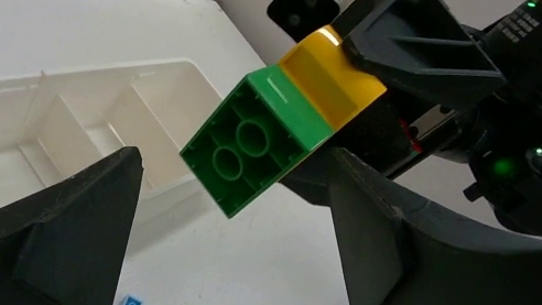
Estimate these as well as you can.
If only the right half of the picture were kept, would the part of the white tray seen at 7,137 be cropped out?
yes
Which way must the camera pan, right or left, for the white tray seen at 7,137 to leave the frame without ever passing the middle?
right
